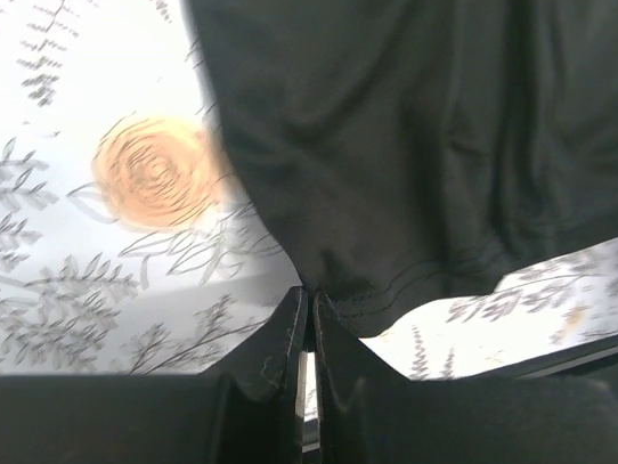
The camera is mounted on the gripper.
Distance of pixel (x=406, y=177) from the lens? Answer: 18.2 cm
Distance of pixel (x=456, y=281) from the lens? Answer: 19.9 cm
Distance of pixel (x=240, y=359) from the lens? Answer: 8.6 cm
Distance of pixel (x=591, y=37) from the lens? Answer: 19.6 cm
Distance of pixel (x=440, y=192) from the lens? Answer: 18.2 cm
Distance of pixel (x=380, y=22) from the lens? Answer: 16.3 cm
